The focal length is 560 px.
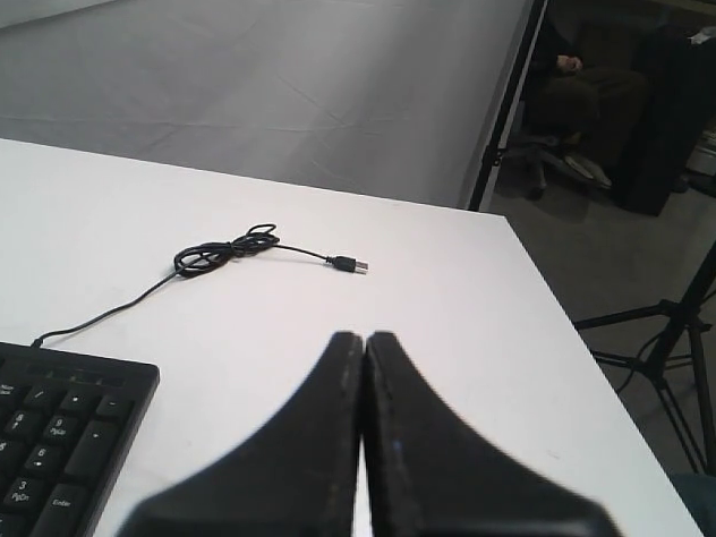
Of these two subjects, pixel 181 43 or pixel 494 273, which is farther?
pixel 181 43

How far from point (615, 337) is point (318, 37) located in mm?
1426

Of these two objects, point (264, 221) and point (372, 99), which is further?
point (372, 99)

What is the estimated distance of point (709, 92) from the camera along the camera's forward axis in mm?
2490

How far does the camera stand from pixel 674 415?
5.082ft

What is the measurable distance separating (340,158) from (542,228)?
5.216 feet

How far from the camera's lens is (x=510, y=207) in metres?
2.602

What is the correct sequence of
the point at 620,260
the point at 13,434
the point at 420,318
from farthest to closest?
the point at 620,260
the point at 420,318
the point at 13,434

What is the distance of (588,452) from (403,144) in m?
0.828

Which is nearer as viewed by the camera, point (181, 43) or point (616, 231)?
point (181, 43)

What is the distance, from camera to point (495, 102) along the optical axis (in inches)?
43.12

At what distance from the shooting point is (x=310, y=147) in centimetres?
112.3

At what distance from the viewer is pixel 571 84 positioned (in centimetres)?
252.6

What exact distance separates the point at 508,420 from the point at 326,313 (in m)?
0.162

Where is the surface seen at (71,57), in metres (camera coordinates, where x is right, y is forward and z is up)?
(-0.519, 1.005, 0.383)

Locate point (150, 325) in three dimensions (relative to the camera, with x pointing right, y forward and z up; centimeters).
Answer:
(-15.2, 41.1, -4.2)

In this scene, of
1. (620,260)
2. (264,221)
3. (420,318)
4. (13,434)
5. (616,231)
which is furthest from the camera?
(616,231)

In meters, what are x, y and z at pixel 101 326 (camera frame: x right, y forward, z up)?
(-0.182, 0.400, -0.041)

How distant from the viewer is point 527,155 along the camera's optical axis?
278.1 centimetres

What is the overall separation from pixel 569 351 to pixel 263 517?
1.560 feet

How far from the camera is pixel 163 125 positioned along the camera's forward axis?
108.7 cm

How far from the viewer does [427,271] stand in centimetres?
55.6

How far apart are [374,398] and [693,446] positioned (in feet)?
5.128
